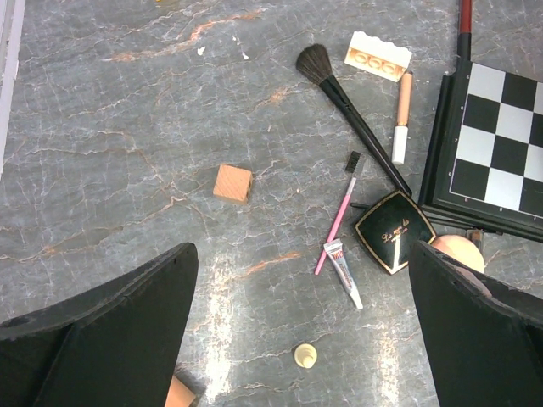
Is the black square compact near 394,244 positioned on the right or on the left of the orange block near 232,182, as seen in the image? Right.
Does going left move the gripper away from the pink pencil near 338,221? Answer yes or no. Yes.
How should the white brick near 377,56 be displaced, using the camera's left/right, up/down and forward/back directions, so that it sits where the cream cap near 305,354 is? Left 2.9 inches; down 11.5 inches; back 1.4 inches.
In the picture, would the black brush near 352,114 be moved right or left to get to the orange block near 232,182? Left.
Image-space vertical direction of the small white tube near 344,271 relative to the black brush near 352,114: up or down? Down.
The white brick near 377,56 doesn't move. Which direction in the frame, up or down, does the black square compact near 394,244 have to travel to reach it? Up.
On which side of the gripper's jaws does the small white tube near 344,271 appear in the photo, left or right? Right.
